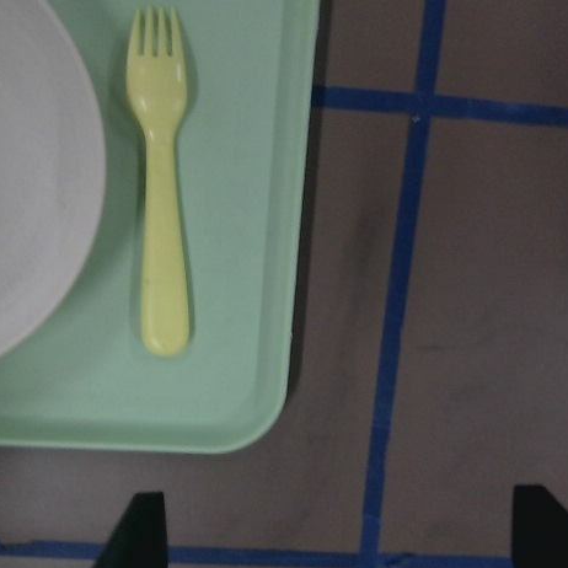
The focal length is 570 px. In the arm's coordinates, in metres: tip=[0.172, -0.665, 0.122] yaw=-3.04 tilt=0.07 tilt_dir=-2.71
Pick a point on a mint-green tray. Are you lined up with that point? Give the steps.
Mint-green tray: at (81, 386)
Where the gripper would land: (303, 393)
Error right in the picture ≈ -0.107 m
Error up in the picture ≈ 0.008 m
Picture right, in the arm's axes = (cos(yaw), sin(yaw)) = (cos(-3.04), sin(-3.04)) = (-0.995, -0.101)
Picture up, in the arm's axes = (-sin(yaw), cos(yaw)) = (0.101, -0.995)
Move = error right × picture right + error up × picture up = -0.107 × (-0.995, -0.101) + 0.008 × (0.101, -0.995) = (0.107, 0.003) m
Target = tip + move = (0.172, -0.665) + (0.107, 0.003) = (0.279, -0.662) m
Length of the move = √(0.107² + 0.003²) = 0.107 m
Lined up (within 0.02 m)? 0.107 ≥ 0.02, so no
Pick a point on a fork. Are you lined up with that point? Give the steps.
Fork: at (155, 62)
Where the gripper would land: (303, 393)
Error right in the picture ≈ -0.062 m
Error up in the picture ≈ 0.153 m
Picture right, in the arm's axes = (cos(yaw), sin(yaw)) = (cos(-3.04), sin(-3.04)) = (-0.995, -0.101)
Picture up, in the arm's axes = (-sin(yaw), cos(yaw)) = (0.101, -0.995)
Move = error right × picture right + error up × picture up = -0.062 × (-0.995, -0.101) + 0.153 × (0.101, -0.995) = (0.077, -0.146) m
Target = tip + move = (0.172, -0.665) + (0.077, -0.146) = (0.249, -0.811) m
Length of the move = √(0.077² + (-0.146)²) = 0.165 m
Lined up (within 0.02 m)? 0.165 ≥ 0.02, so no
